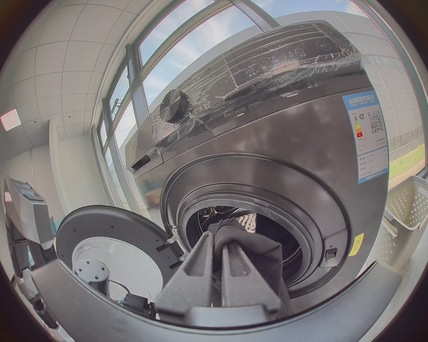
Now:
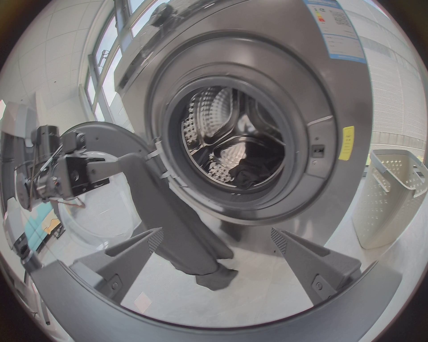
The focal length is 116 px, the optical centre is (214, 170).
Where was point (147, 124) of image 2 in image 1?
[163, 213]
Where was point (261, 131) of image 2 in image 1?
hidden
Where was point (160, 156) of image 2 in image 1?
[176, 241]
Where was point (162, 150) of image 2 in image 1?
[178, 237]
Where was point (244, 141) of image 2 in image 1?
[256, 212]
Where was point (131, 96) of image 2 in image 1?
[145, 183]
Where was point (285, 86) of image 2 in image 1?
[309, 213]
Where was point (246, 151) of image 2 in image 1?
[259, 221]
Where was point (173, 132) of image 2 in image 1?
[191, 222]
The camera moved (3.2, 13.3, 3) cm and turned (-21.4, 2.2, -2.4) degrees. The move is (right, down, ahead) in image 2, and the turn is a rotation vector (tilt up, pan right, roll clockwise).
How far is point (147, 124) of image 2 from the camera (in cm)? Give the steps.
Match in image 1: (163, 213)
Lens distortion: too large to triangulate
Depth by eye ≈ 29.5 cm
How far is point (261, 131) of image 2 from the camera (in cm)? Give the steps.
Match in image 1: hidden, so can't triangulate
Depth by eye ≈ 44.2 cm
